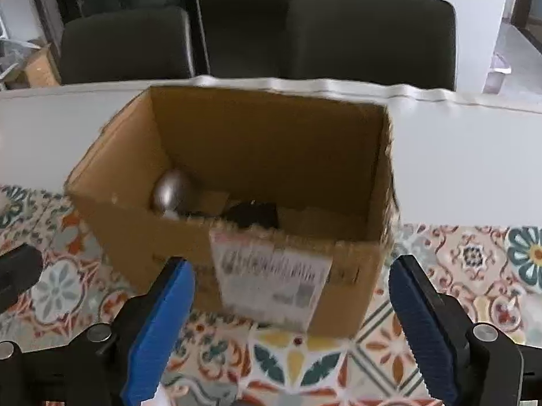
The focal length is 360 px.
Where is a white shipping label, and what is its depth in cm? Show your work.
Pixel: (271, 283)
Edges: (215, 267), (320, 296)
Apparent size = sqrt((320 - 215)^2 + (296 - 267)^2) = 109 px
True size ≈ 7.4 cm
Distance = focal length * true size / apparent size = 360 * 7.4 / 109 = 24.4 cm
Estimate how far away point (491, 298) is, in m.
0.306
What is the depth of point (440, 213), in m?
0.390
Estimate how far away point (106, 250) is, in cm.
27.0
